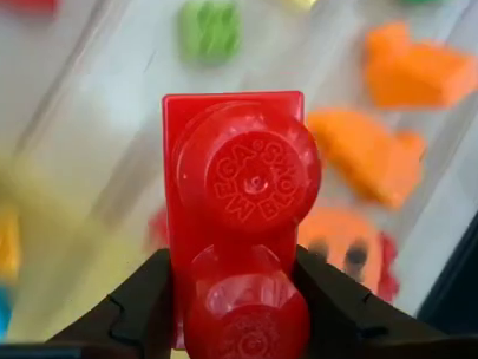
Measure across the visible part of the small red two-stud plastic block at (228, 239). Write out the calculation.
Real size ≈ 2.8 cm
Opposite edges: (170, 241), (296, 237)
Size in the image = √((296 - 170)² + (241 - 237)²) = 126 px
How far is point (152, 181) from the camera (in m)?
0.25
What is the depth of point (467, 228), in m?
0.36
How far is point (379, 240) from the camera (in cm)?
22.8
